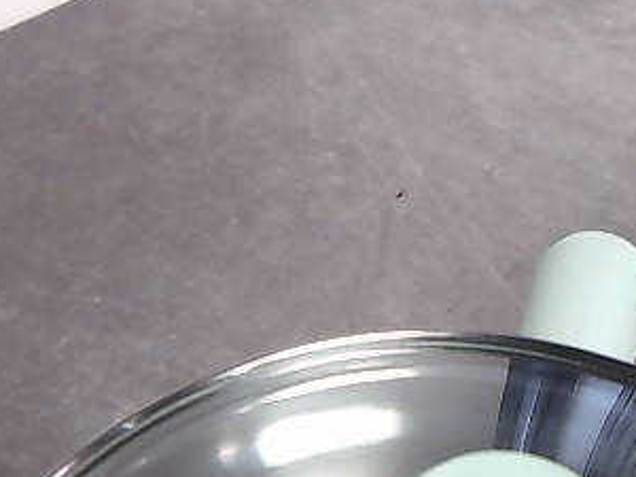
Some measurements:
**Question:** Work out how far point (185, 410) is from the camera's viewpoint. Measure in m. No need to be exact.
**Answer:** About 0.16m from the camera.

**Question:** Which is closer: point (244, 469), point (331, 280)?
**Answer:** The nearer one is point (244, 469).

**Question:** distance camera point (145, 312)
Measure in m. No need to be exact.
**Answer:** Estimated at 0.41m.

**Question:** Need depth of point (357, 431) from the camera. Measure in m. No need to be exact.
**Answer:** Approximately 0.16m.

**Question:** Farther one, point (234, 9) or point (268, 200)?
**Answer:** Point (234, 9), I'd say.

**Question:** What is the direct line distance between point (357, 431) and point (185, 410)? Measure in m. No need to be exact.
**Answer:** approx 0.03m

